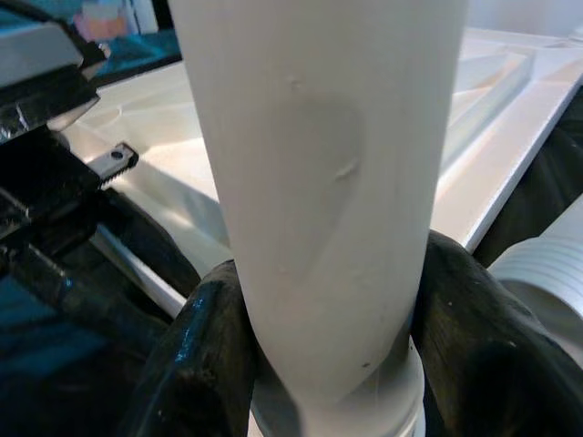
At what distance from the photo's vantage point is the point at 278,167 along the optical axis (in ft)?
0.174

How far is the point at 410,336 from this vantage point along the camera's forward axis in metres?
0.077

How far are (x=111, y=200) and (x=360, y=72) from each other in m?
0.138

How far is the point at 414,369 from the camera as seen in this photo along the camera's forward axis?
8.2 cm

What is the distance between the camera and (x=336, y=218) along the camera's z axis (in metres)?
0.054

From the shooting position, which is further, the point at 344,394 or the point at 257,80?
the point at 344,394

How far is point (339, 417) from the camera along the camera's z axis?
76mm

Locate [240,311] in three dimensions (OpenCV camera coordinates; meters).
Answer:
(-0.009, 0.018, 0.068)

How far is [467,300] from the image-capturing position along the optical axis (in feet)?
0.199

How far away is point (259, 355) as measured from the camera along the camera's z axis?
0.072m

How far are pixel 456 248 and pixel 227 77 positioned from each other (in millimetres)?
53

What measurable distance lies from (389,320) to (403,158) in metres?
0.030

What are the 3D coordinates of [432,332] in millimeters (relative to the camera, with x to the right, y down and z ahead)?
(25, 21, 65)

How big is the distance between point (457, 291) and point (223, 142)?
0.150 feet

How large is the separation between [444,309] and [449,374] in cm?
1.1

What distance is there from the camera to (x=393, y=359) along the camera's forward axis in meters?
0.073

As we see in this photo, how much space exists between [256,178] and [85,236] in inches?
4.60

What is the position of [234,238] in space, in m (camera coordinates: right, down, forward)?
(-0.010, 0.004, 0.062)

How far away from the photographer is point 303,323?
62 millimetres

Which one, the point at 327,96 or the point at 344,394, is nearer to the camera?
the point at 327,96
